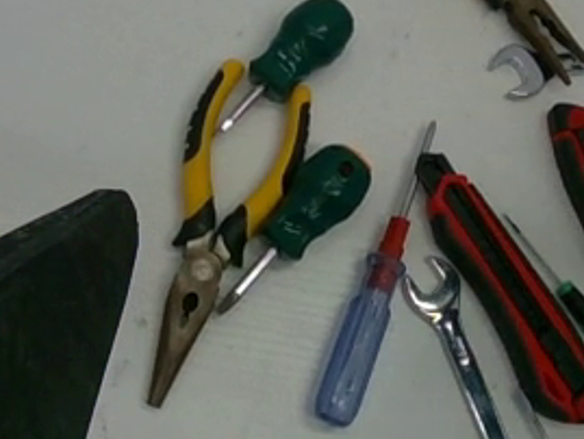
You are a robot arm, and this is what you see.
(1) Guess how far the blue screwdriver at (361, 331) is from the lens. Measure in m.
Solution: 0.400 m
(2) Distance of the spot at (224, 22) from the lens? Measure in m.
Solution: 0.438 m
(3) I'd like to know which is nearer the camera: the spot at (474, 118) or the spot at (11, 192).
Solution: The spot at (11, 192)
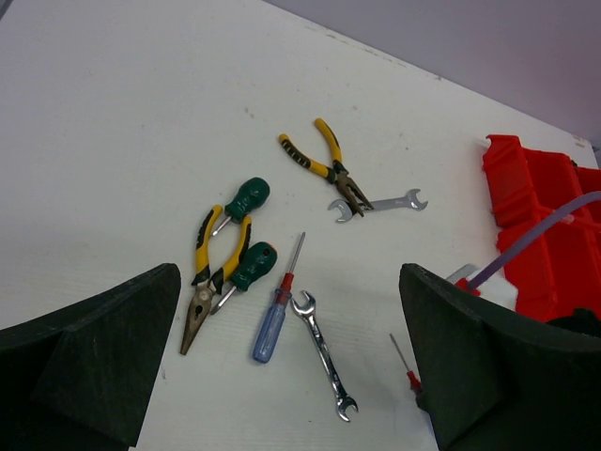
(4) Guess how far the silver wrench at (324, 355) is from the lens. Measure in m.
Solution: 0.411 m
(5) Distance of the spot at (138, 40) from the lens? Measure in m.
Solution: 0.473 m
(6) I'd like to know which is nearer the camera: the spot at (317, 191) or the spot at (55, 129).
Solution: The spot at (55, 129)
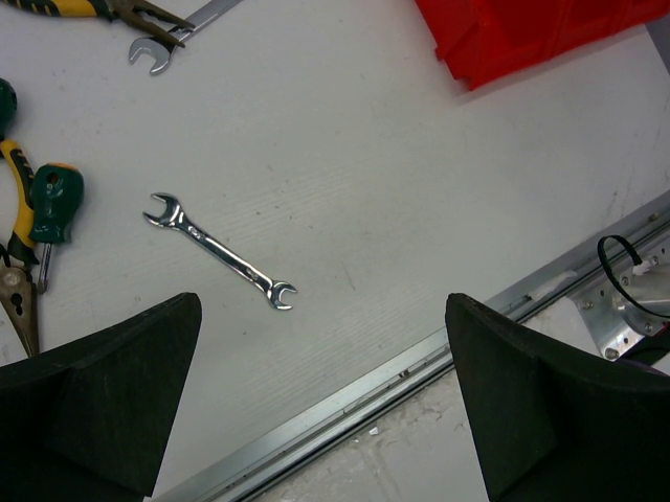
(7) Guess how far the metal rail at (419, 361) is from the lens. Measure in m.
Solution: 0.389 m
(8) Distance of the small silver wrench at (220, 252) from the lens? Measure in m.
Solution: 0.346 m
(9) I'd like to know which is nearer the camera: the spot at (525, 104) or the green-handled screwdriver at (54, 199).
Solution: The green-handled screwdriver at (54, 199)
